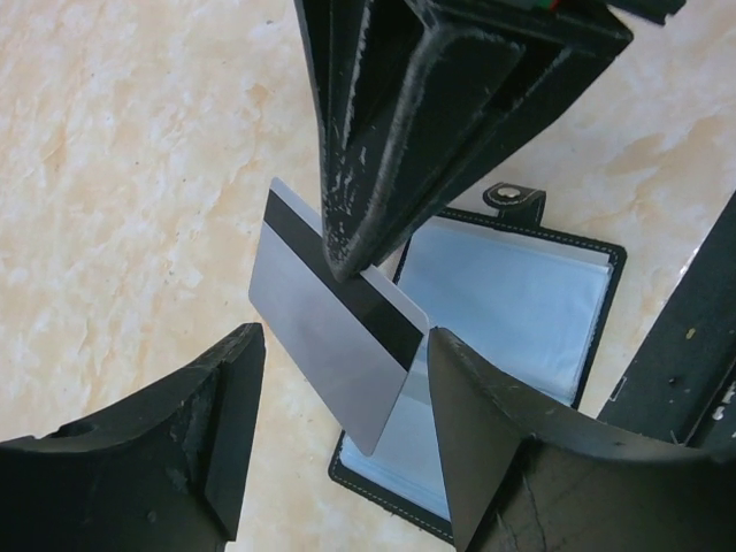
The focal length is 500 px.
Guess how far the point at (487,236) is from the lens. 0.254 m
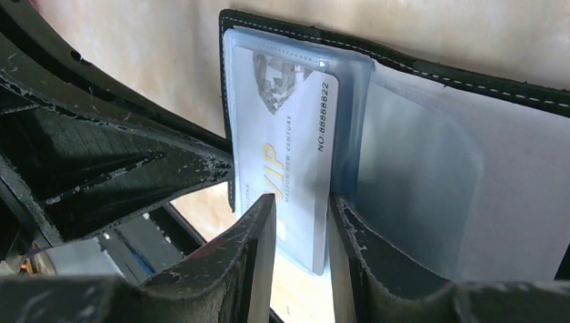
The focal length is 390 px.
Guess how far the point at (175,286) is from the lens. 0.069 m
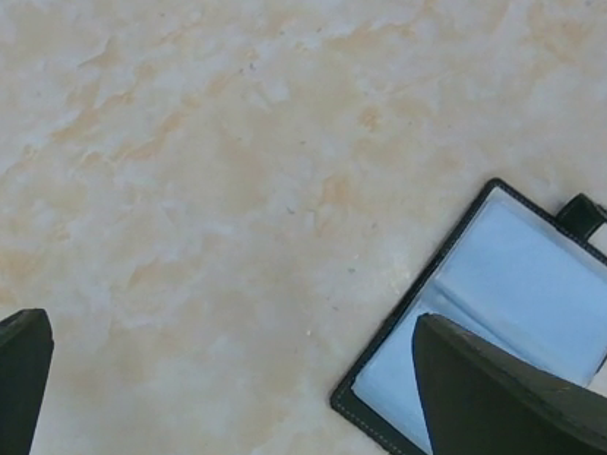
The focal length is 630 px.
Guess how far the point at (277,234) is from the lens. 0.346 m
